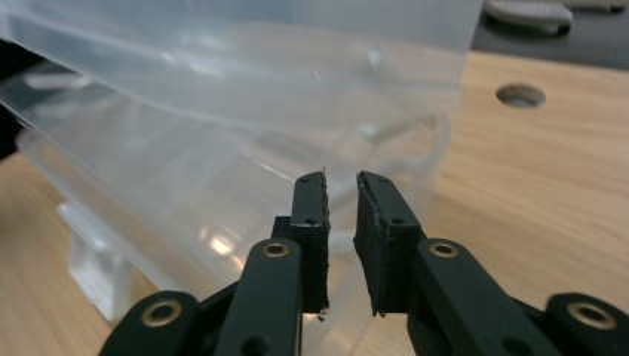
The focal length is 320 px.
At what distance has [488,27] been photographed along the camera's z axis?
1669 millimetres

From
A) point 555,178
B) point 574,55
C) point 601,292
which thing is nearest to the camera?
point 601,292

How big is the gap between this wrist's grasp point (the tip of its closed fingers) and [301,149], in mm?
252

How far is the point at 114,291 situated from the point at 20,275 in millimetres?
194

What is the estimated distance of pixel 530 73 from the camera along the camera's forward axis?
0.39m

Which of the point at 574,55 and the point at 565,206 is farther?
the point at 574,55

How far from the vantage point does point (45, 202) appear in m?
0.37

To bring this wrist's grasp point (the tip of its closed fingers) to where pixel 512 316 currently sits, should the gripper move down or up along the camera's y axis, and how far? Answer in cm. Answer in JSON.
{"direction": "down", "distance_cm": 1.6}

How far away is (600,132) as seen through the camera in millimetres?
308

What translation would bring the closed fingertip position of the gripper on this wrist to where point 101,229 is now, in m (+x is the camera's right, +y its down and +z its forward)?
(-0.138, 0.025, 0.082)

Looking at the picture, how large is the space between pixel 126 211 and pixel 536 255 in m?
0.38

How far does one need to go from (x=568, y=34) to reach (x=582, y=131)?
161.8 cm

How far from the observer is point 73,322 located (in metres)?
0.26

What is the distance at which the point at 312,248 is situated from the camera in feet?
0.26

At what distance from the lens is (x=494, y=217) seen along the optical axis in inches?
10.39

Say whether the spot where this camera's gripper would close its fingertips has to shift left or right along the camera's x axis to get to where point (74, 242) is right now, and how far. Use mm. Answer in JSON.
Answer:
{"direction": "left", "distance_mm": 176}

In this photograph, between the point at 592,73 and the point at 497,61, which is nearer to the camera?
the point at 592,73

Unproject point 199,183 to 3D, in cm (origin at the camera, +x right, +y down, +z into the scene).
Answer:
(-12.2, 0.6, 34.5)

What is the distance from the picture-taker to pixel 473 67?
16.63 inches

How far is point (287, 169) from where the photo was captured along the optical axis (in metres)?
0.34

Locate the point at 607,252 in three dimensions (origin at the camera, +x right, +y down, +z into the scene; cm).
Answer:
(21.0, 5.4, 22.9)

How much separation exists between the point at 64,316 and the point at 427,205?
0.32 metres

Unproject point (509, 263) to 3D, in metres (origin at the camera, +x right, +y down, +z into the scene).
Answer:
(0.144, 0.063, 0.235)

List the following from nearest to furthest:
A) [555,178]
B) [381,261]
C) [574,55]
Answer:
[381,261] → [555,178] → [574,55]

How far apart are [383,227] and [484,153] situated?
27.9 centimetres

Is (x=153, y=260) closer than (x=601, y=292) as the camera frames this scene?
No

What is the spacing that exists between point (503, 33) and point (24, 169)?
75.20 inches
